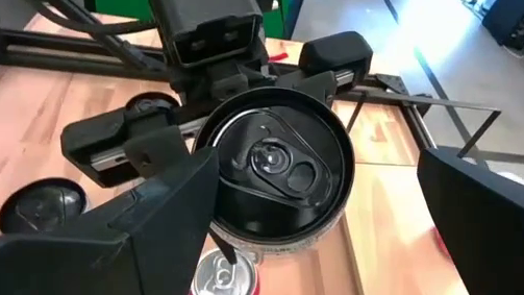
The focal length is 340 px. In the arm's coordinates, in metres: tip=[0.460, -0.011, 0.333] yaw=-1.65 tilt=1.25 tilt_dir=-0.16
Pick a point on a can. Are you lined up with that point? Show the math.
Can: pixel (224, 280)
Where the gripper would land, going straight down: (319, 183)
Gap right in the picture ≈ -0.024 m
Gap up in the picture ≈ 0.048 m (measured parallel to the ground, though from here the point appears below the landing spot)
Picture right, in the arm's axes = (cos(yaw), sin(yaw)) = (cos(-1.65), sin(-1.65)) = (-0.079, -0.997)
Picture up, in the arm's axes = (-sin(yaw), cos(yaw)) = (0.997, -0.079)
Move = gap right · picture right + gap up · picture up = -0.024 · (-0.079, -0.997) + 0.048 · (0.997, -0.079) = (0.050, 0.020) m
New position = tip + move = (0.460, -0.011) + (0.050, 0.020) = (0.510, 0.009) m
Distance to move = √(0.050² + 0.020²) = 0.054 m
Lined up (within 0.02 m)? 0.054 ≥ 0.02, so no
